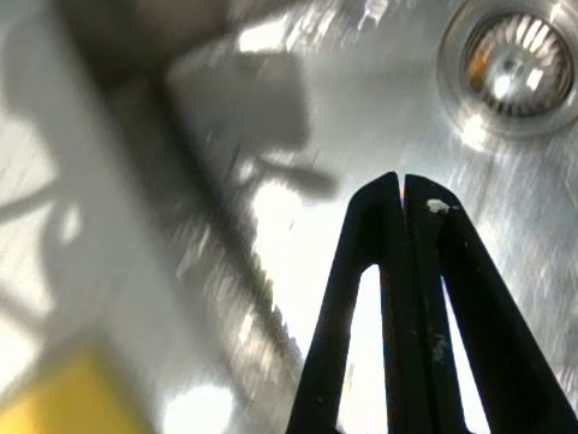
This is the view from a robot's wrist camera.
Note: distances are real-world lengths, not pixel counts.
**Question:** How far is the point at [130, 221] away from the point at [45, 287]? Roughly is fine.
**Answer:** About 4 centimetres, straight-line.

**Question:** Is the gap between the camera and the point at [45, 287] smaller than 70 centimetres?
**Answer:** Yes

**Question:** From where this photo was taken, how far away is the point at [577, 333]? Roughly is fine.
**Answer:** Close to 56 centimetres.

